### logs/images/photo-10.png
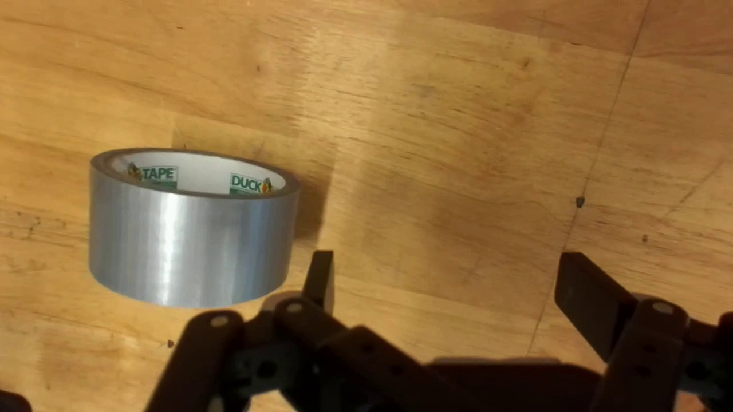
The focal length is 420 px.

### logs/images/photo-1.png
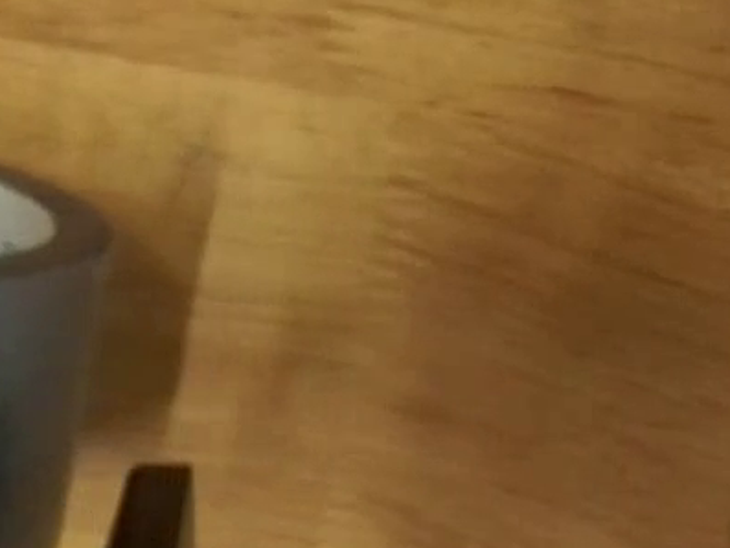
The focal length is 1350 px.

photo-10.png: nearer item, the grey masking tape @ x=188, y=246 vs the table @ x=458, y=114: The grey masking tape.
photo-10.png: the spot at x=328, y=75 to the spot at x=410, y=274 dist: 12.4 cm.
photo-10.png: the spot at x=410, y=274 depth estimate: 25.3 cm.
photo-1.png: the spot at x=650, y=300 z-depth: 20.7 cm.
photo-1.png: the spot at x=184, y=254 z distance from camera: 20.8 cm.
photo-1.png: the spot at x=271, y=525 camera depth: 21.6 cm.
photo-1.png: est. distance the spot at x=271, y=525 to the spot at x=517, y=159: 7.0 cm.
